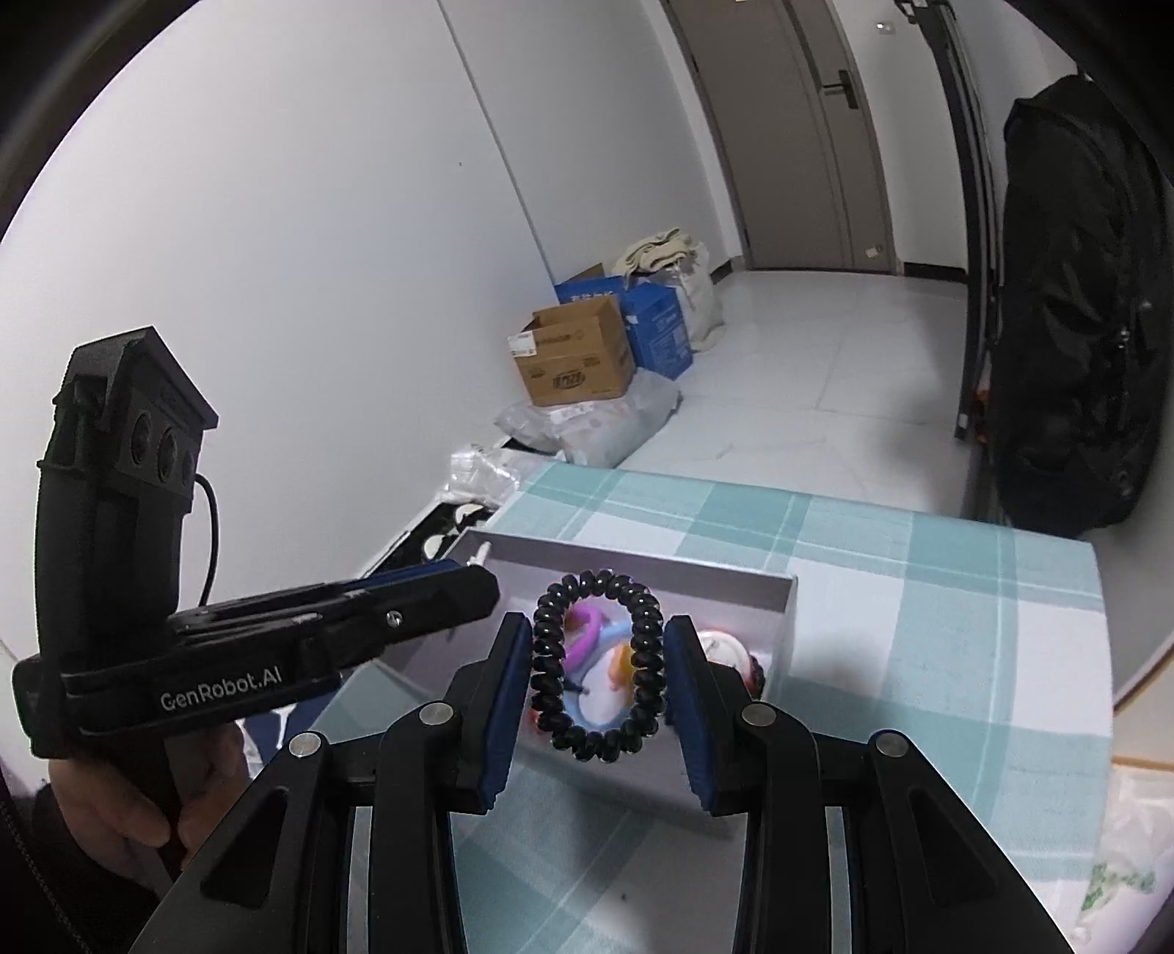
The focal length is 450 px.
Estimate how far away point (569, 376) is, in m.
1.097
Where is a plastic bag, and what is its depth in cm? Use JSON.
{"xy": [593, 432], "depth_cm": 104.2}
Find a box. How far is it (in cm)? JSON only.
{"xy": [572, 356], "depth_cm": 105.7}
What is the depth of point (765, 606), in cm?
18.0
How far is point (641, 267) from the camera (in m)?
1.241
